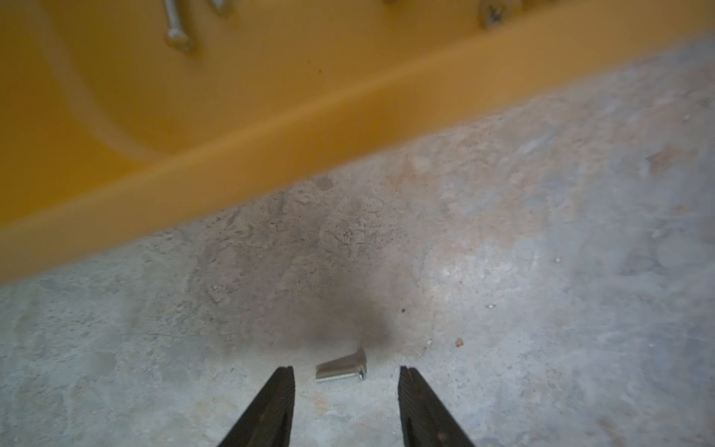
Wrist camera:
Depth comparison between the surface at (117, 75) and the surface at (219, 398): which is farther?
The surface at (219, 398) is farther.

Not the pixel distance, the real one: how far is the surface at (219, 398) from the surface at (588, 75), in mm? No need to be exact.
Around 181mm.

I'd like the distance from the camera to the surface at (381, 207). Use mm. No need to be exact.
That's 89mm.

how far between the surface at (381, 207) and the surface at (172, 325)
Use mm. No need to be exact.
I'd say 101mm.

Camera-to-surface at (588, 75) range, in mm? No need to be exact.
That's 75mm.

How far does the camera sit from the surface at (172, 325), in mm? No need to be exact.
That's 108mm.

